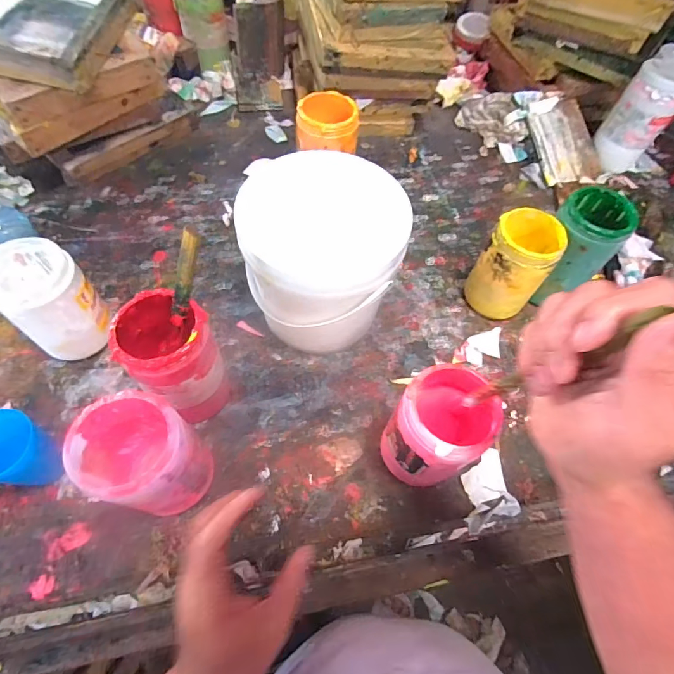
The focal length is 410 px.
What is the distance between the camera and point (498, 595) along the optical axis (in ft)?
4.314

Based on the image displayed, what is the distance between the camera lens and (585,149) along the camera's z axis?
2.717ft

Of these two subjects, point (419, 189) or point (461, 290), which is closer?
point (461, 290)

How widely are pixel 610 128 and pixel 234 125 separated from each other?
0.760m

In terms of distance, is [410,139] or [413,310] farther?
[410,139]

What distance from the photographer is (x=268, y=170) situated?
0.496 metres

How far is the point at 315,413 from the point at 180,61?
82.5cm

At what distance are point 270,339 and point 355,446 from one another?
0.648ft

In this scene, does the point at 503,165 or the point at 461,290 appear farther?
the point at 503,165

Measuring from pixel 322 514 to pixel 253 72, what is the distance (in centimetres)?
90.8

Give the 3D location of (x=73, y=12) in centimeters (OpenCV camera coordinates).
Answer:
(-46.4, -57.2, 71.4)

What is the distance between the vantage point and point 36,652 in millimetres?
404

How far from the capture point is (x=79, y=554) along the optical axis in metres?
0.452

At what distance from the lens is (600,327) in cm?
20.3

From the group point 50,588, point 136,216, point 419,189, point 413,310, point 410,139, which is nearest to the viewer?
point 50,588

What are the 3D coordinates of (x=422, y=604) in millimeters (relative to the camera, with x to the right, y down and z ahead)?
(269, 838, 1273)

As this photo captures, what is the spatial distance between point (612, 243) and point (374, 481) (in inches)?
17.31

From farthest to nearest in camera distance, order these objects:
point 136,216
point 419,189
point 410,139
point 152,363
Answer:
point 410,139, point 419,189, point 136,216, point 152,363

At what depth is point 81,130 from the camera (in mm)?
674

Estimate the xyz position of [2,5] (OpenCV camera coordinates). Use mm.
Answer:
(-551, -547, 669)

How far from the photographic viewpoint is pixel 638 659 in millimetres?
259

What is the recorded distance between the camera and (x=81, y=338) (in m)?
0.519

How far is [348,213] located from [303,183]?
0.067 metres
